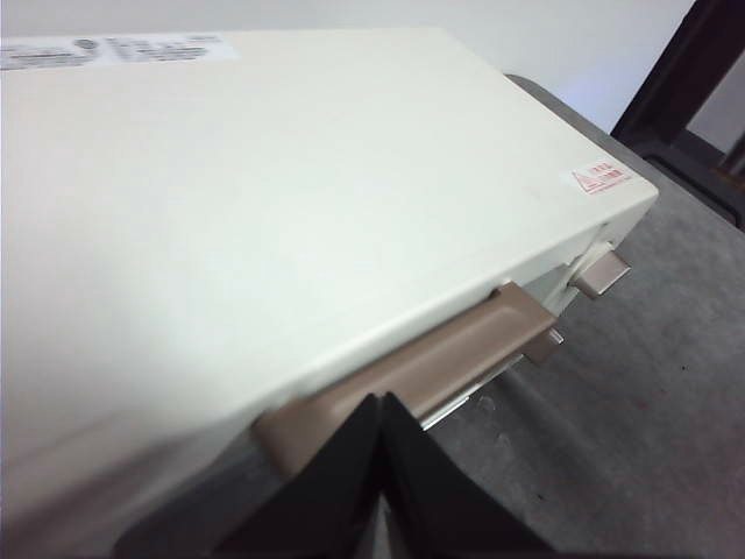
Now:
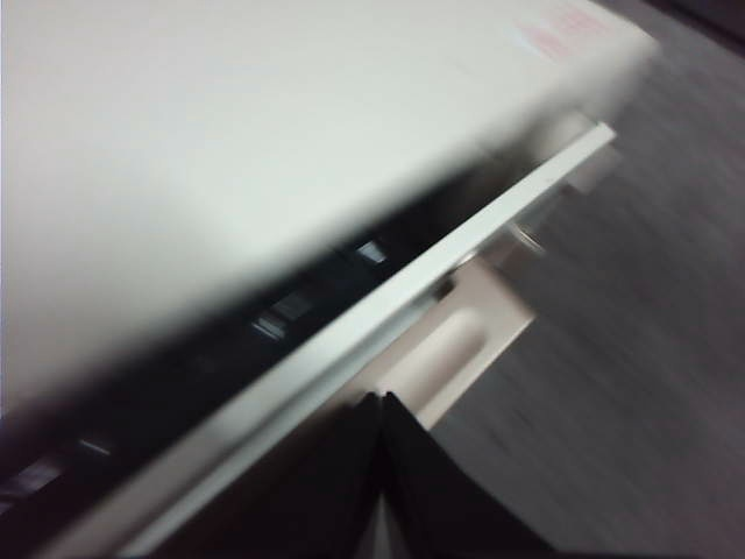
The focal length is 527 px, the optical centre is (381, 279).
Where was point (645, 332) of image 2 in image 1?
[640, 432]
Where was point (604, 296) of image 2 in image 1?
[606, 397]
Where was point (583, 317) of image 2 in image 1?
[589, 412]
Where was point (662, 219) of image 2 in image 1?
[654, 340]
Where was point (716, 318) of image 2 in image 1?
[699, 428]
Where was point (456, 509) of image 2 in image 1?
on the gripper
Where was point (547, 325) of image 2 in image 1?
[559, 415]
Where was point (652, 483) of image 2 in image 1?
out of view
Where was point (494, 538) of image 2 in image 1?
on the gripper
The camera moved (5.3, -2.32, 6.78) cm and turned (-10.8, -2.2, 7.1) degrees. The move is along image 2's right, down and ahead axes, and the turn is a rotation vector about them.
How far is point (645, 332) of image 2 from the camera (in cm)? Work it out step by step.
Same point in image 1: (640, 432)
Lens distortion: small
With the camera's turn undone = (640, 432) rotated by (10.8, 2.2, -7.1) degrees = (668, 297)
Disparity in y = 297 − 332 = -35 px
Pixels from centre = 297 − 279 = 18 px
Depth = (focal length × move down − pixels from centre × move ahead) ÷ disparity = (527 × (-2.32) − 18 × 6.78) ÷ (-35) = (-1222.64 − 122.04) ÷ (-35) = -1344.68 ÷ (-35) = 38.4 cm
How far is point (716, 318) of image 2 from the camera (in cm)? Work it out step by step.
Same point in image 1: (699, 428)
Lens distortion: small
With the camera's turn undone = (699, 428) rotated by (10.8, 2.2, -7.1) degrees = (728, 287)
Disparity in y = 287 − 318 = -31 px
Pixels from centre = 287 − 279 = 8 px
Depth = (focal length × move down − pixels from centre × move ahead) ÷ disparity = (527 × (-2.32) − 8 × 6.78) ÷ (-31) = (-1222.64 − 54.24) ÷ (-31) = -1276.88 ÷ (-31) = 41.2 cm
